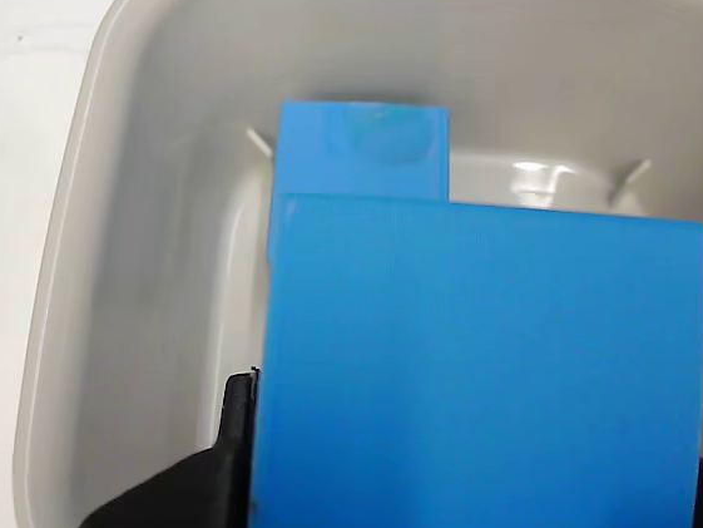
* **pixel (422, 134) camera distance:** 24 centimeters
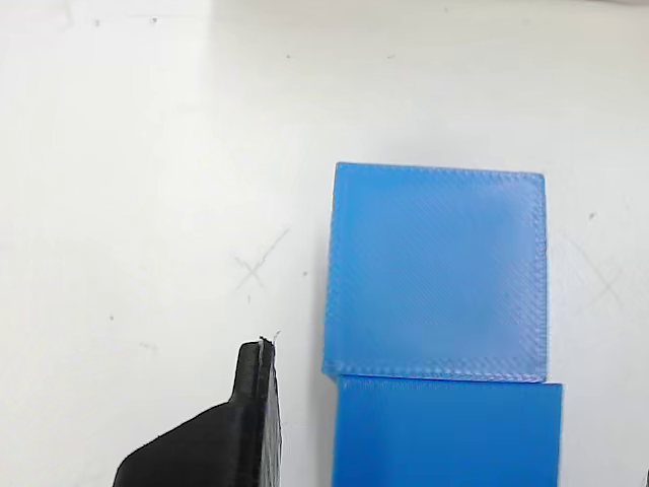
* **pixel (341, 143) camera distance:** 21 centimeters
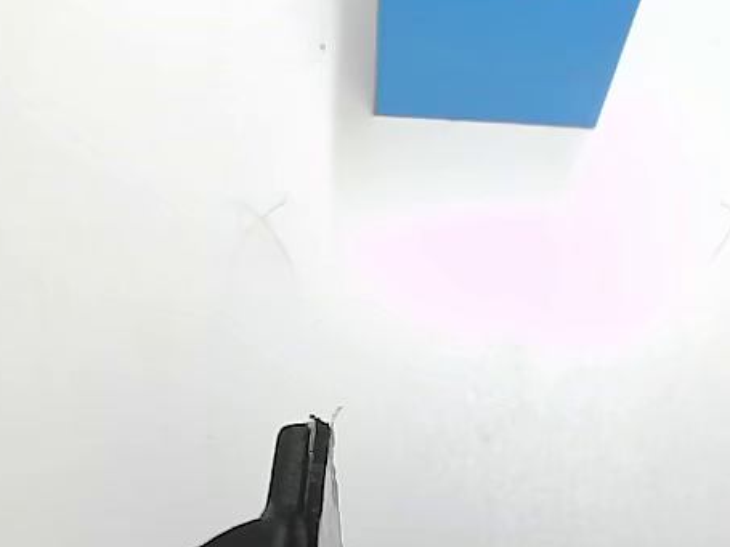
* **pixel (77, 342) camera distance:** 32 centimeters
